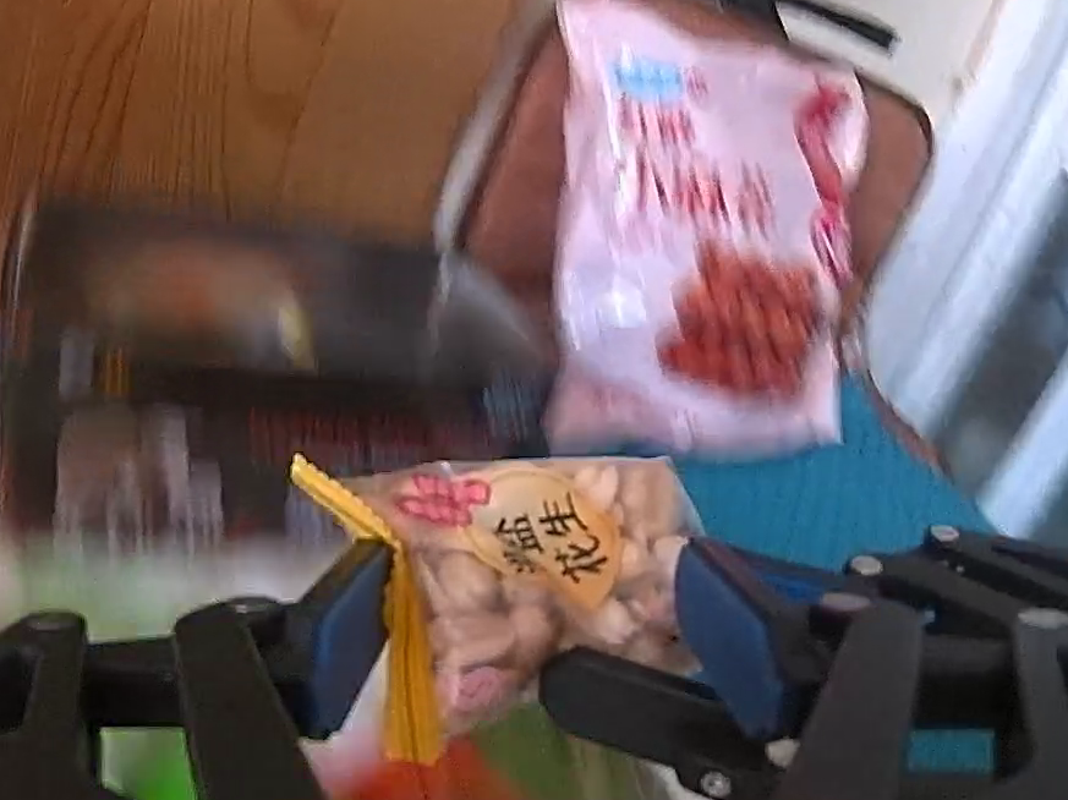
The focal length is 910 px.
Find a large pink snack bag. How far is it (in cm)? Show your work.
Location: (708, 160)
Opposite edges: (701, 448), (713, 41)
Span in the image = sqrt((713 - 701)**2 + (448 - 41)**2) = 407 px
Physical span ~ 21.8 cm
Depth = focal length * physical span / span in the image = 910 * 21.8 / 407 = 48.7 cm
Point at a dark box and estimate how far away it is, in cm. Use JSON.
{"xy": [171, 354], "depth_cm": 26.3}
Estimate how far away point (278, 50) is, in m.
0.41
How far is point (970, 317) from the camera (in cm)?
69.9
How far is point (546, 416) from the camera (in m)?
0.35
